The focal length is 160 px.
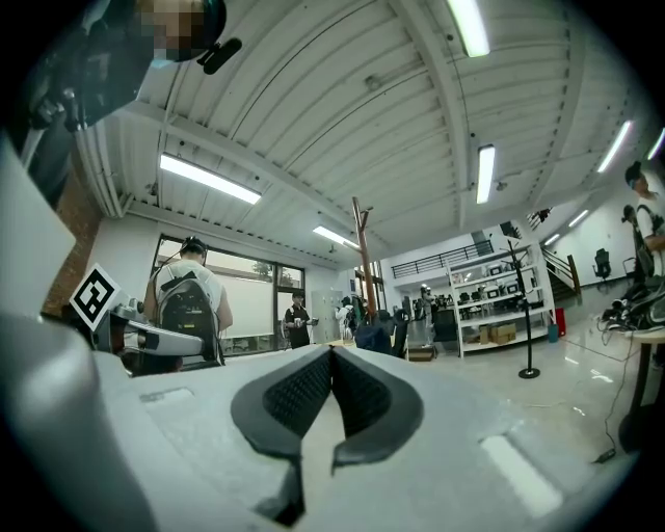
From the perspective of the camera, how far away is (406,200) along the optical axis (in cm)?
234.1

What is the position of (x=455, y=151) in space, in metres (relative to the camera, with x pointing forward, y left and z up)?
(1.305, -1.413, 1.331)

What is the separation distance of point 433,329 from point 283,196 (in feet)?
12.592

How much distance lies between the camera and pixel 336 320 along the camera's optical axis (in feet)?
13.147

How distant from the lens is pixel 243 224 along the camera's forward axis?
8.729 ft

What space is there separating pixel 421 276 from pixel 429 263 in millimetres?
515

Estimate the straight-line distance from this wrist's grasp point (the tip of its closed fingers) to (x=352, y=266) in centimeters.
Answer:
478.6

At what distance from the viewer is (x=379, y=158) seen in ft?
5.300

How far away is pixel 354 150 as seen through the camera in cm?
150.9

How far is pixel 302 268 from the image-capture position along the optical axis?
169.44 inches

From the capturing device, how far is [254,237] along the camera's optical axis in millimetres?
3082

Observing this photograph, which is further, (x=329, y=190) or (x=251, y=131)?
(x=329, y=190)

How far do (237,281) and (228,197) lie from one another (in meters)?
1.774

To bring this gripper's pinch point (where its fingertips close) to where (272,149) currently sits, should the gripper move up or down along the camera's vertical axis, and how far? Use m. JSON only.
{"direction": "up", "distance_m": 1.317}

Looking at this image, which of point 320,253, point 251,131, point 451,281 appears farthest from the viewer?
point 320,253

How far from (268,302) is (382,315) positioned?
101.01 inches

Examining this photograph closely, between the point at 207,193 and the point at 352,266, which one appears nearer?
the point at 207,193

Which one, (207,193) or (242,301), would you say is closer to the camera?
(207,193)

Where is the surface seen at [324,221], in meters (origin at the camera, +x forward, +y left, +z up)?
(2.835, 0.170, 0.811)

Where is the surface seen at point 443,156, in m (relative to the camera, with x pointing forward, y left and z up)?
(1.501, -1.374, 1.377)

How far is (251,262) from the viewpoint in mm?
3330

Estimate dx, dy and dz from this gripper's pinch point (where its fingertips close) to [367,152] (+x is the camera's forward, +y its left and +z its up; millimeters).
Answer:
(1428, -385, 1341)

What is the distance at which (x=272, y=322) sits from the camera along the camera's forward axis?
3.478 meters

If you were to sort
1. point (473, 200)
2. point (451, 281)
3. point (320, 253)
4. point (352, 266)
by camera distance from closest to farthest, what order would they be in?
1. point (473, 200)
2. point (451, 281)
3. point (320, 253)
4. point (352, 266)

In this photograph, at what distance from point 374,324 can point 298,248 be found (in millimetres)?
3521

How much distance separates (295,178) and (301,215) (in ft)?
2.702

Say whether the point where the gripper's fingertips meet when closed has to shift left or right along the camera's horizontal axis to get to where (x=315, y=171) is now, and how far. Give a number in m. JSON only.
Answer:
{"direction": "left", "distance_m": 0.223}
